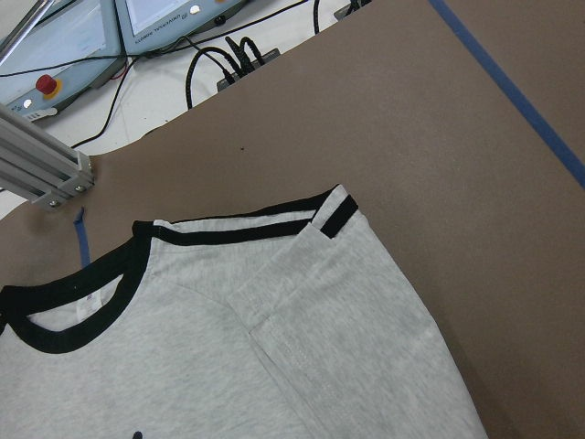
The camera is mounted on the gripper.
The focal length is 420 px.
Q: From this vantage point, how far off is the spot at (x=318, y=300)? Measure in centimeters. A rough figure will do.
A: 31 cm.
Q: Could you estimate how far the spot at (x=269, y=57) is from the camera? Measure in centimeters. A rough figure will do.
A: 54 cm.
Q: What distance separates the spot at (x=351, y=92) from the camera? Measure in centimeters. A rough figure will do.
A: 38 cm.
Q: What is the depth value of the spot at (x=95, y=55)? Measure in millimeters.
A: 662 mm.
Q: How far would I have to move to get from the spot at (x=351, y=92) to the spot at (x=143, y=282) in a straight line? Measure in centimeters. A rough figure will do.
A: 25 cm.
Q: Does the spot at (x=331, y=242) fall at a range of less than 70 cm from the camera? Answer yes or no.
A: Yes.
